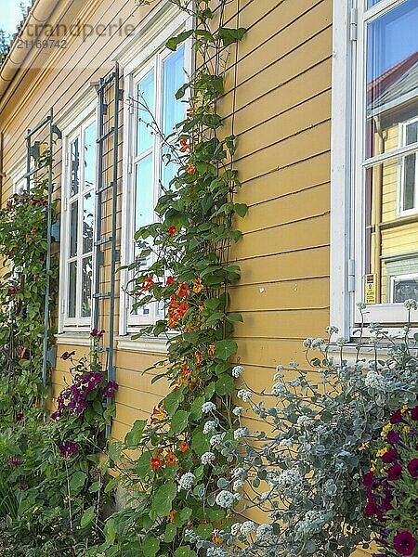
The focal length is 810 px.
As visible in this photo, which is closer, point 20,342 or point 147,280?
point 147,280

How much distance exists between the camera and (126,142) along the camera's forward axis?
5500mm

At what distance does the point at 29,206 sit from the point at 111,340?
2562 mm

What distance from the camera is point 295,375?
3125 mm

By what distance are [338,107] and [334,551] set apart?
5.01ft

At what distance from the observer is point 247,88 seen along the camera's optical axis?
147 inches

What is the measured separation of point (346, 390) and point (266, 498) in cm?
39

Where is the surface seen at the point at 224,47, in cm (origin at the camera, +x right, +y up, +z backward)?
(7, 113, -395)

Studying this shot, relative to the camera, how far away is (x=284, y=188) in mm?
3334

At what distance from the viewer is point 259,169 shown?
3.57 m

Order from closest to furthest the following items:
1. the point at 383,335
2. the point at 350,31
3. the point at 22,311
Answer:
the point at 383,335, the point at 350,31, the point at 22,311

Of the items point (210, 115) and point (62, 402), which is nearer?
point (210, 115)

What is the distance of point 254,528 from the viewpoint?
2217 millimetres

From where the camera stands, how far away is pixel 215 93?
4.02 metres

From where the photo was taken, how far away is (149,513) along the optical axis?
3.87 meters

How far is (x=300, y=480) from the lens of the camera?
86.2 inches

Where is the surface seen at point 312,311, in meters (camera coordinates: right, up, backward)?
(0.39, -0.13, -3.07)

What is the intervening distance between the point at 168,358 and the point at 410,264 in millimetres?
2015

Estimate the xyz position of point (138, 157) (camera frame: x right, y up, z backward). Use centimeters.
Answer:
(-46, 80, -534)

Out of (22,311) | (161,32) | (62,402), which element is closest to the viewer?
(161,32)

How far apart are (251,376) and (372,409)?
1.44 meters

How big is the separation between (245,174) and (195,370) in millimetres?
953

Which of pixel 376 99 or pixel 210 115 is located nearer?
pixel 376 99
